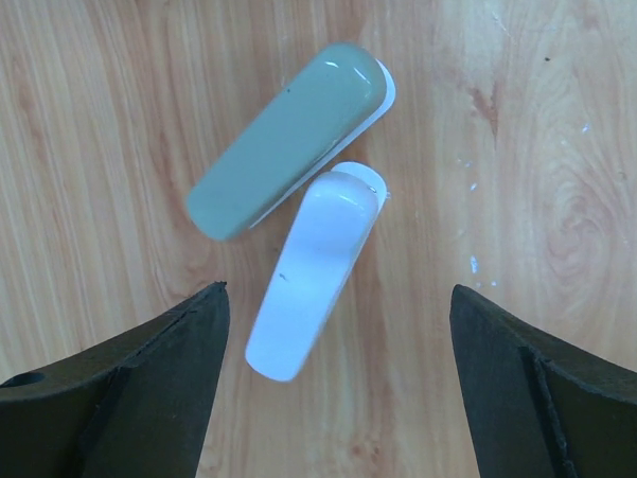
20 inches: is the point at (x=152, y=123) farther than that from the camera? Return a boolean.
false

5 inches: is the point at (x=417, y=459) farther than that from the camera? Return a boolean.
true

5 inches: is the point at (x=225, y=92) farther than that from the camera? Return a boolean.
true

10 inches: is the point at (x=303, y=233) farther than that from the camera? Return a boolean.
false

